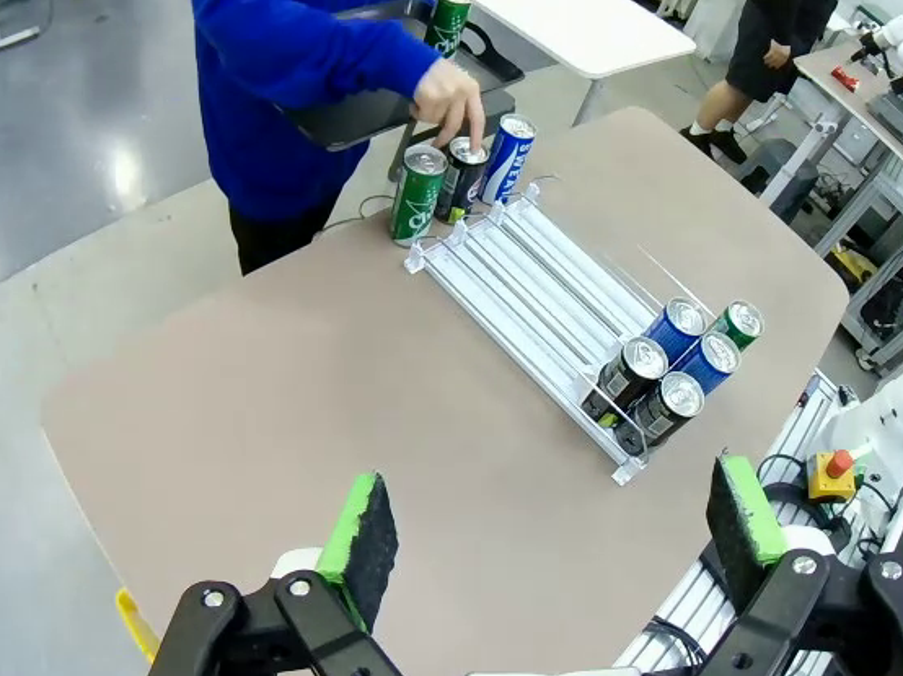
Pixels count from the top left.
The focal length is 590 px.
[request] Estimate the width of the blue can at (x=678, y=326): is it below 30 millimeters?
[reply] No.
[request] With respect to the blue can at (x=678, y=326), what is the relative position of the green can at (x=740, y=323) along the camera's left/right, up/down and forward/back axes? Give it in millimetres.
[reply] right 88, up 3, forward 35
